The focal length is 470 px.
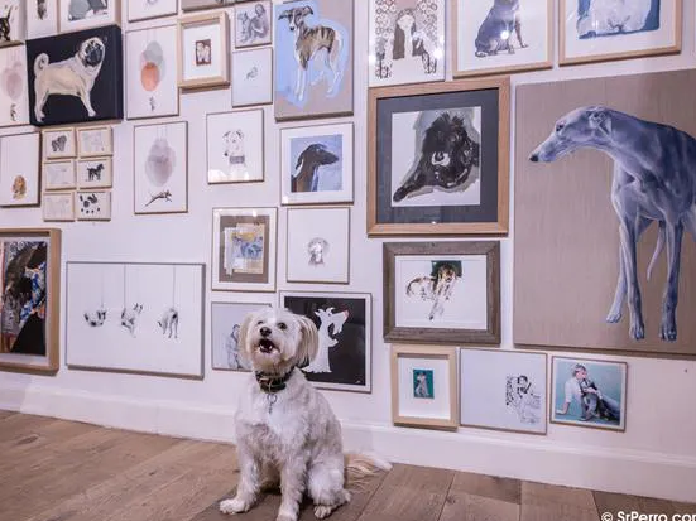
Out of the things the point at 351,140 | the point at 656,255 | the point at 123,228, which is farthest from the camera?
the point at 123,228

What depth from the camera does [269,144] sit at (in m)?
2.19

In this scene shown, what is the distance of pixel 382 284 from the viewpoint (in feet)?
6.65

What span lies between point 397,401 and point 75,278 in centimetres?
182

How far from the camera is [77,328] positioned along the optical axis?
8.28 ft

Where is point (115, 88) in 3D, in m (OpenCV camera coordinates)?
(-1.17, -0.87, 2.39)

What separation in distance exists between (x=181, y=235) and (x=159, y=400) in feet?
2.74

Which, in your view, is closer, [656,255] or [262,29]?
[656,255]

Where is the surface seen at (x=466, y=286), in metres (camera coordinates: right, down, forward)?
(0.48, 0.11, 1.92)

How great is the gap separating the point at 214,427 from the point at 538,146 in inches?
74.3

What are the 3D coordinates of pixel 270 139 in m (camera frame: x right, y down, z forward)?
(-0.36, -0.56, 2.19)

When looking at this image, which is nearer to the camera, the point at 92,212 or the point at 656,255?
the point at 656,255

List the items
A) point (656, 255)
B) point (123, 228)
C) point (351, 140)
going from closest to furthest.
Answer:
point (656, 255), point (351, 140), point (123, 228)

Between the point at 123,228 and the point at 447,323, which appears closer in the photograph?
the point at 447,323

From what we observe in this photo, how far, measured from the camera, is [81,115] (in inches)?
97.0

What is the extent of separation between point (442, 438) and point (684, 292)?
1.05 m

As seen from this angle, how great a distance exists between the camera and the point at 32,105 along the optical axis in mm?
2578

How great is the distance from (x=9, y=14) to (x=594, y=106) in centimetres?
302

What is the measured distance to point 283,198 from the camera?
7.07ft

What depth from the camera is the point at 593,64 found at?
1.79m

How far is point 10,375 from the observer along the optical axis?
8.82ft

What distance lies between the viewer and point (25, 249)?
2.61 m

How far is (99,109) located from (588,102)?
228cm
